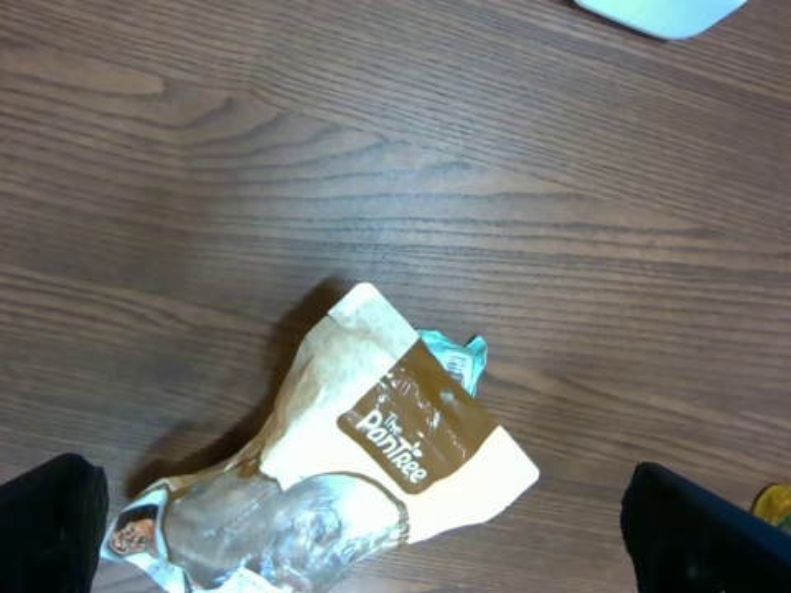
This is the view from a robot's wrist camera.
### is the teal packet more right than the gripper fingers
Yes.

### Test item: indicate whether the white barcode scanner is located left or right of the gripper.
Right.

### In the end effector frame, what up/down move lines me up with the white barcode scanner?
Up: 7.9 centimeters.

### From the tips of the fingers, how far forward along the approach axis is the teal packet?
20.9 centimeters.

